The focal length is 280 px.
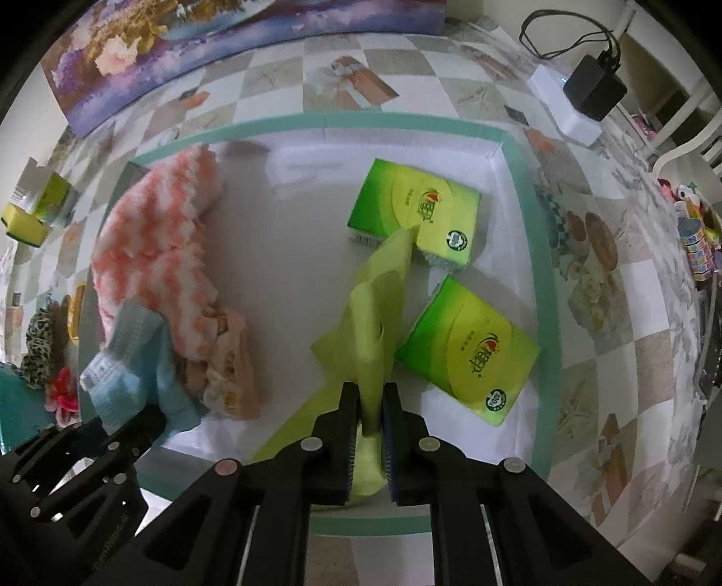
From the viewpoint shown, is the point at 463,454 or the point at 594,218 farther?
the point at 594,218

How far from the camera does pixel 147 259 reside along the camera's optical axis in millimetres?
109

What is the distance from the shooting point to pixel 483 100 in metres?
0.180

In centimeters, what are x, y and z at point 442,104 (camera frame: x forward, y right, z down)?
(17.7, 6.6, -18.1)

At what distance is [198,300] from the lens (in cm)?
11.5

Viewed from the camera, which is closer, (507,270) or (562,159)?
(507,270)

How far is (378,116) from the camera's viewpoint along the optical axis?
14.6 cm

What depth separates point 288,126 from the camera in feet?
0.490

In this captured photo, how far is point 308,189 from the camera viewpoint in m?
0.160

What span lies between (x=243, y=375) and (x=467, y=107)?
26.3 cm

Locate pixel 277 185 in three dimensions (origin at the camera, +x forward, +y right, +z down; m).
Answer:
(0.160, -0.057, -0.087)

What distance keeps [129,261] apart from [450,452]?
16.6 centimetres

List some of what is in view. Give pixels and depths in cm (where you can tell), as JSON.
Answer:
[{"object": "lime green cloth", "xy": [375, 316], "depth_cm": 11.0}, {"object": "tray floor", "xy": [289, 252], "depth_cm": 15.3}, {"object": "charger", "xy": [593, 86]}]

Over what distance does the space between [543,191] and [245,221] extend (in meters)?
0.218

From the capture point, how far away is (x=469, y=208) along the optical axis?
0.133 meters

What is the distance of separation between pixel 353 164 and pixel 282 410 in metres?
0.157

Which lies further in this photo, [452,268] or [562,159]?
[562,159]

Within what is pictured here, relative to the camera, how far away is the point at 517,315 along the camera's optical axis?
148 mm
